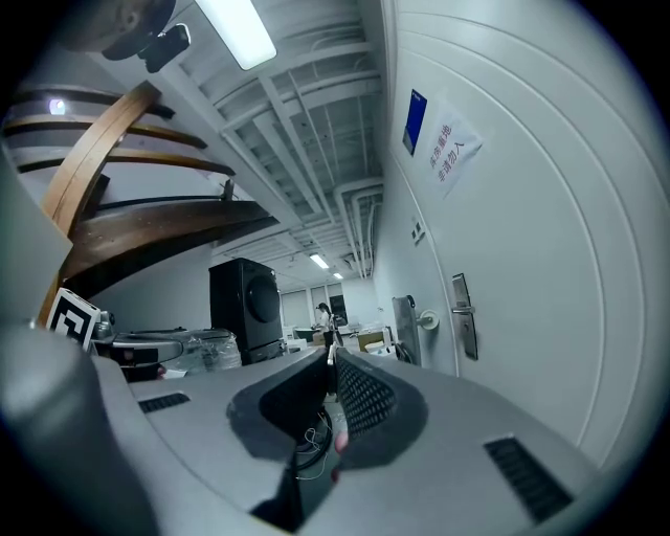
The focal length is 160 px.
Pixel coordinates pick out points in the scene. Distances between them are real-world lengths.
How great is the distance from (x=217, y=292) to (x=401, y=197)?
1.800 m

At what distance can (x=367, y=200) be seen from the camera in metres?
1.809

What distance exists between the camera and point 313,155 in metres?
1.352

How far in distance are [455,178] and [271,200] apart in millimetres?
1645

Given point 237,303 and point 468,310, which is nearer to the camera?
point 468,310

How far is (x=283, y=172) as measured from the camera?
1.487 m

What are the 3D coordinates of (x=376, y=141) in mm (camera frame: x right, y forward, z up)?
(380, 1181, 1177)

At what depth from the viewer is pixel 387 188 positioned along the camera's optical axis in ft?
4.394

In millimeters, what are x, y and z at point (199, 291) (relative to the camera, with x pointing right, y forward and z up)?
(-2025, 1957, -300)

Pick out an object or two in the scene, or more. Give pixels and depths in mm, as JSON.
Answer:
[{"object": "lock", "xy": [461, 315], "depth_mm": 527}]

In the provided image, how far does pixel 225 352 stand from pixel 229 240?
203.6cm

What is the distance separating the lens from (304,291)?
483.7 centimetres

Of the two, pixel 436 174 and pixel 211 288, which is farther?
pixel 211 288

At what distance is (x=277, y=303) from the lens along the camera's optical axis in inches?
66.81

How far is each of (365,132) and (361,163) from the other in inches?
15.37

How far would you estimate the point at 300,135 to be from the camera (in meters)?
1.118

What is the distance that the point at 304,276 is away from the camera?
4.514 metres
